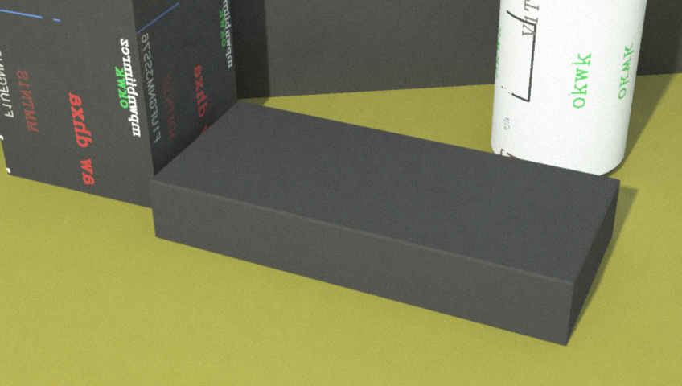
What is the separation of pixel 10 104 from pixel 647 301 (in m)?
0.244

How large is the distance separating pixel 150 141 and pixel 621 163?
0.186m

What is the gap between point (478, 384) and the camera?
329mm

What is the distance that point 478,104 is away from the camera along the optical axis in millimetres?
481

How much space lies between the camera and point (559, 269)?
33.5cm

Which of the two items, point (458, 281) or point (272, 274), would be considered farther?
point (272, 274)

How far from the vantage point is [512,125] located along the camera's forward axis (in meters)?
0.416

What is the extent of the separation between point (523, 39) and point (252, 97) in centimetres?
14.2

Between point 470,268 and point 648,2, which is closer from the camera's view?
point 470,268

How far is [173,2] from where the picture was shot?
0.391 m

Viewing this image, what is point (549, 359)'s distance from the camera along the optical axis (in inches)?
13.32

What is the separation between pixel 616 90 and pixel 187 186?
161 mm

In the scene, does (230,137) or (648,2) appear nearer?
(230,137)

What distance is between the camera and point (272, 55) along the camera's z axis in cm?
47.8

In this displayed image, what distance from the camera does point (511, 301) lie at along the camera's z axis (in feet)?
1.123

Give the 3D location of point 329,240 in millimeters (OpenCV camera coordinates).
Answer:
(-4, 16, 362)

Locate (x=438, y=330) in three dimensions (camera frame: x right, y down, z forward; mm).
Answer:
(32, 44, 351)
